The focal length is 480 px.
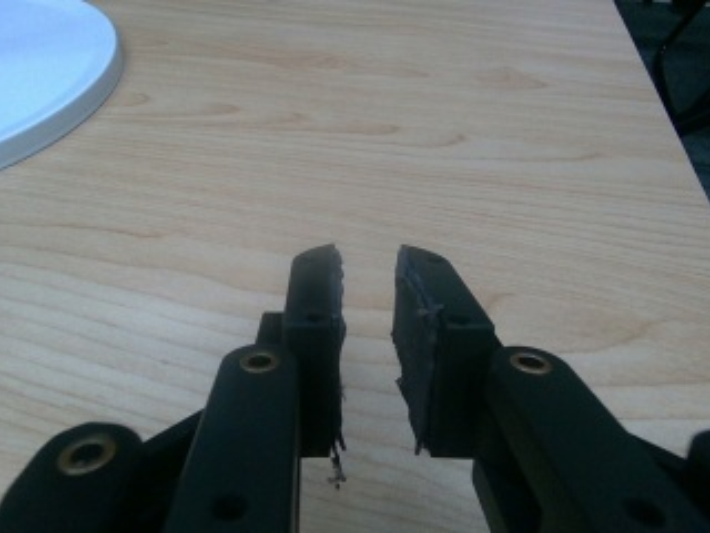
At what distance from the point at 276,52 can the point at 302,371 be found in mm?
263

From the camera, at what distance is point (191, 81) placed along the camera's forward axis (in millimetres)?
265

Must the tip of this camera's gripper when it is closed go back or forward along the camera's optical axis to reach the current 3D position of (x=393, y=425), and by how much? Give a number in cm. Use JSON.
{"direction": "forward", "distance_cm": 3.4}

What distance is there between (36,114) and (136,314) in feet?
0.414

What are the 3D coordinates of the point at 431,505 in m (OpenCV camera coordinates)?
(0.021, 0.065, 0.133)

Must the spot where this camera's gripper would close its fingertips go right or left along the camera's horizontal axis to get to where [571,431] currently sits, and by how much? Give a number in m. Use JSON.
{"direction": "right", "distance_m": 0.026}

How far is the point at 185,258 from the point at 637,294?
17.1 centimetres

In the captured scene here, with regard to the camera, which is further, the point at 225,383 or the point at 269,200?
the point at 269,200

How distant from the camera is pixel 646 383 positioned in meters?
0.163

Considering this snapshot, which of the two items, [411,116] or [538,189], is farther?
[411,116]

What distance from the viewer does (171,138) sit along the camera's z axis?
0.231m

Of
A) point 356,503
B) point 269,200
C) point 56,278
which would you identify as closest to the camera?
point 356,503

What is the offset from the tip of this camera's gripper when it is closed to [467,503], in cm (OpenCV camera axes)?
(3.0, 5.8, 2.1)

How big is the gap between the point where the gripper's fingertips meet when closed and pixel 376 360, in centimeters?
5.4

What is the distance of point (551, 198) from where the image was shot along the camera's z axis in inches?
8.60

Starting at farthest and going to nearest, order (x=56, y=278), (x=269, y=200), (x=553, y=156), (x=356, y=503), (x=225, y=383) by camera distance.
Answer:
(x=553, y=156) > (x=269, y=200) > (x=56, y=278) > (x=356, y=503) > (x=225, y=383)

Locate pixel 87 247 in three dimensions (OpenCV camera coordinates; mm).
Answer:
(-106, -7, 182)

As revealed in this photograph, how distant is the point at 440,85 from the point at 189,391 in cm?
21.6

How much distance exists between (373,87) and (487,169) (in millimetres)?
86

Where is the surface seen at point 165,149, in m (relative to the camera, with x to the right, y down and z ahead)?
(-0.091, -0.056, 0.225)

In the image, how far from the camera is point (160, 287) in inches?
6.80

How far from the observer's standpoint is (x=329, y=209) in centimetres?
20.5

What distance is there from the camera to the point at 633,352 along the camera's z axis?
0.557 ft

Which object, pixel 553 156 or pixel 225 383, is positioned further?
pixel 553 156

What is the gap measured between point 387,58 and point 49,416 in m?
0.256

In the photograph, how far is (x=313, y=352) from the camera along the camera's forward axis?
77mm

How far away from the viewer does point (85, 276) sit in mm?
173
